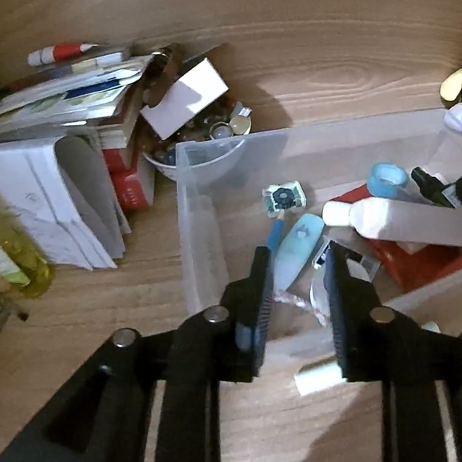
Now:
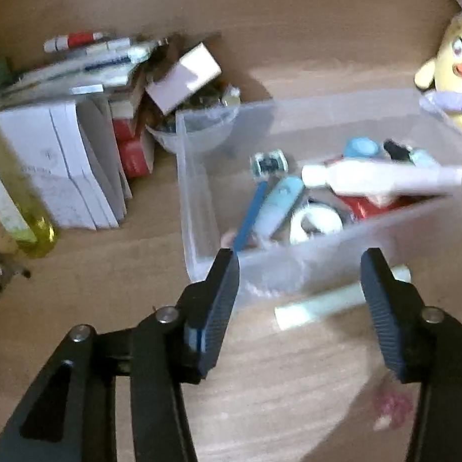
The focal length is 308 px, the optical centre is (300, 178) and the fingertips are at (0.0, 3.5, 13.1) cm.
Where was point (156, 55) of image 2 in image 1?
[152, 69]
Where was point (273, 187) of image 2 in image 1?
[290, 228]
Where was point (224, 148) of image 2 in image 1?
[233, 177]
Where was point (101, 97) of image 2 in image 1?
[85, 130]
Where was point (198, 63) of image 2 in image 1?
[200, 81]
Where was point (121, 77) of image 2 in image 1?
[106, 107]
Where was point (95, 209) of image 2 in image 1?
[89, 251]
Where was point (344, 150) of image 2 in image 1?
[368, 178]
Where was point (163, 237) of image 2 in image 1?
[165, 283]
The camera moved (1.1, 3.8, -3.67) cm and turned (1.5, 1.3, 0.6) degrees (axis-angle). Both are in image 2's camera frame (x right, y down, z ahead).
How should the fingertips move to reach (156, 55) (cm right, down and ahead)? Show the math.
Match in image 1: (152, 69)
Lens distortion: too large to triangulate
Depth by eye ~ 25.5 cm
Right of the camera ~ -13.8 cm
Down from the camera ~ -11.8 cm
Offset = (right, down, depth) - fingertips = (-13.8, -11.8, 25.5) - (0.0, 3.5, 13.1) = (-13.8, -15.3, 12.4) cm
Between the fingers? no
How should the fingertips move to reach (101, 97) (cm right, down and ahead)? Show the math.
Match in image 1: (85, 130)
Lens distortion: too large to triangulate
Depth by eye ~ 19.7 cm
Right of the camera ~ -15.5 cm
Down from the camera ~ -6.3 cm
Offset = (right, down, depth) - fingertips = (-15.5, -6.3, 19.7) - (0.0, 3.5, 13.1) = (-15.5, -9.8, 6.6) cm
Between the fingers? no
